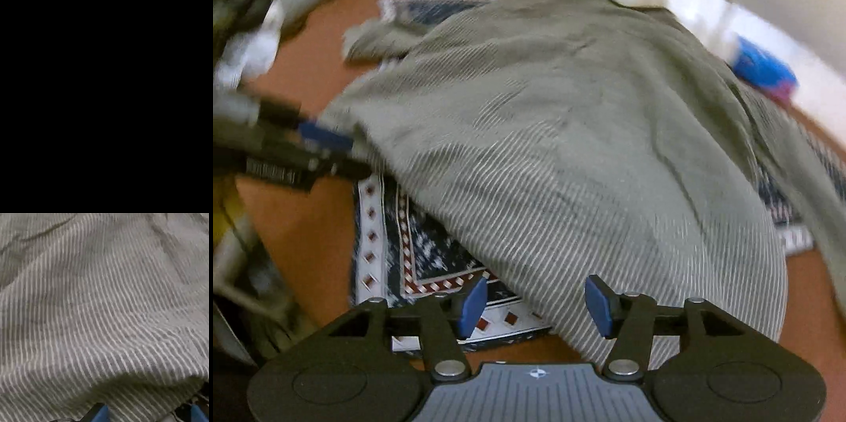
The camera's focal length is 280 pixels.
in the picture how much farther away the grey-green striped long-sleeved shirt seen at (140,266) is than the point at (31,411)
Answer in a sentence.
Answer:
Measured from the camera, the grey-green striped long-sleeved shirt seen at (140,266) sits behind the point at (31,411) by 84 mm.
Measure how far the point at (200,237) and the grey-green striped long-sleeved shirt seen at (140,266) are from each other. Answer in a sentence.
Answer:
Taking depth into account, the point at (200,237) and the grey-green striped long-sleeved shirt seen at (140,266) are 81 mm apart.
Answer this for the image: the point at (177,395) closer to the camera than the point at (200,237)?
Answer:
Yes
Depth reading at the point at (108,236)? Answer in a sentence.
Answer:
The distance from the camera to the point at (108,236) is 256 mm.
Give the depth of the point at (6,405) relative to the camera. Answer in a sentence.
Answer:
Looking through the camera, the point at (6,405) is about 155 mm away.
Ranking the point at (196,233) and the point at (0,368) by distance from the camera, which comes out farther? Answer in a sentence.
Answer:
Of the point at (196,233) and the point at (0,368), the one farther from the camera is the point at (196,233).
